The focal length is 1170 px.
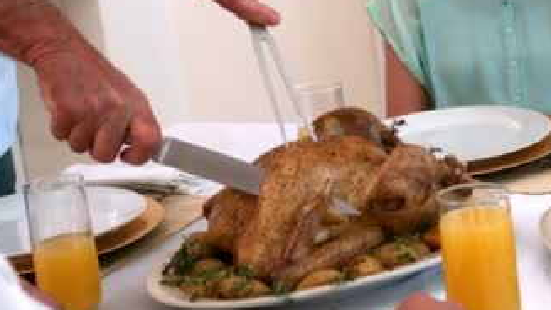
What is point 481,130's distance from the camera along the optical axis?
1.89 m

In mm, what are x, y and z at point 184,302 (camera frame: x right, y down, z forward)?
(-97, 158, 1268)

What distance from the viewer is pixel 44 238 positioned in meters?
1.33

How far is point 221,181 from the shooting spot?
4.44ft

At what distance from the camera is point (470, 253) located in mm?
1112

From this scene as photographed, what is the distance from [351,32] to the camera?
159 inches

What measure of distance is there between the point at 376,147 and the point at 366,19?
8.77 ft

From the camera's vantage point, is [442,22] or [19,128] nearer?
[442,22]

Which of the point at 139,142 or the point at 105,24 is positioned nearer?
the point at 139,142

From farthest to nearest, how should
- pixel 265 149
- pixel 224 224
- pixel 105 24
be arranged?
pixel 105 24
pixel 265 149
pixel 224 224

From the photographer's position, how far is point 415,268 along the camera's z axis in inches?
49.0

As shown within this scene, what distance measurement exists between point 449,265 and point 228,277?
268 mm

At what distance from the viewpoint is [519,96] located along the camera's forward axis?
2526 mm

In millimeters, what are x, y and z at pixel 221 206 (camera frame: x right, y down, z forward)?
(-63, 60, 1374)

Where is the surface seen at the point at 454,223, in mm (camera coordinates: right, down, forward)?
(174, 67, 1130)

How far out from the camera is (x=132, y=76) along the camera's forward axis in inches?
133

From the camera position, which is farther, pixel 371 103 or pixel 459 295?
pixel 371 103

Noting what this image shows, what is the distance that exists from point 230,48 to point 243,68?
0.32 feet

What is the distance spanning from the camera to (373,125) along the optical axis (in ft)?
4.99

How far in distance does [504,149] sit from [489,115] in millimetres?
226

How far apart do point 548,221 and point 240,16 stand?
49cm

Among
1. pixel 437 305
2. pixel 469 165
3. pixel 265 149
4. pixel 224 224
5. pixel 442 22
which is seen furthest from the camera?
pixel 442 22

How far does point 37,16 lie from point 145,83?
1.77 metres
